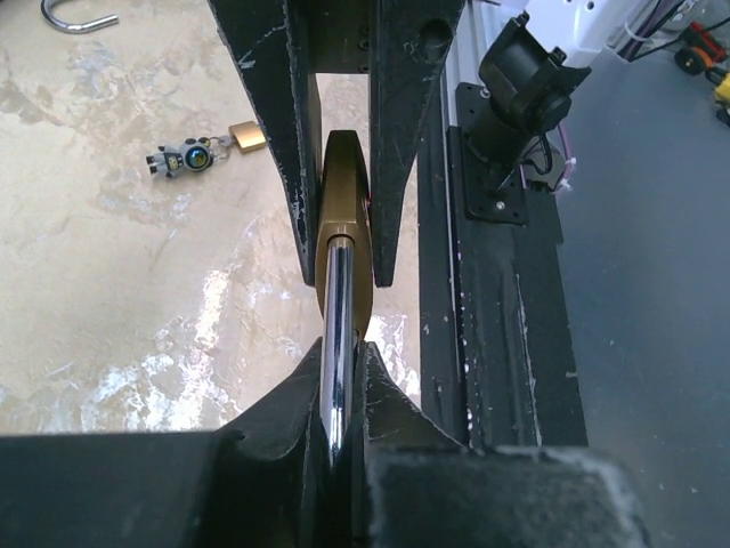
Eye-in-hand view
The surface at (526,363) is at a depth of 40.8 centimetres.
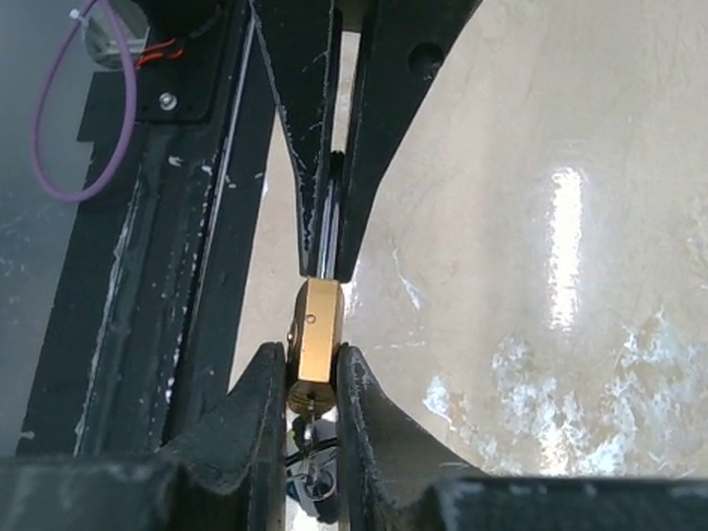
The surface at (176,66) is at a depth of 47.7 centimetres.
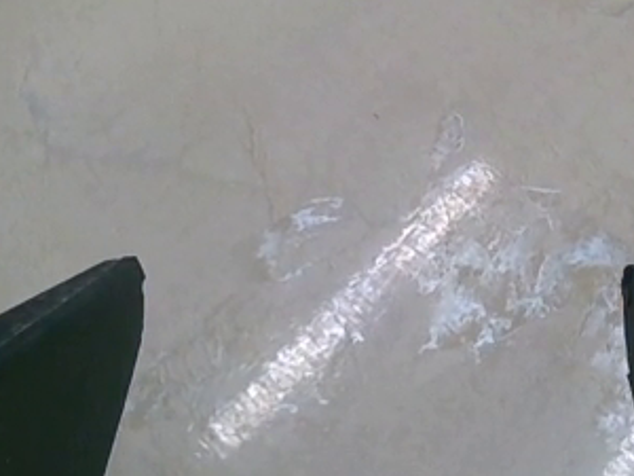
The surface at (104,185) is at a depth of 37.1 centimetres.
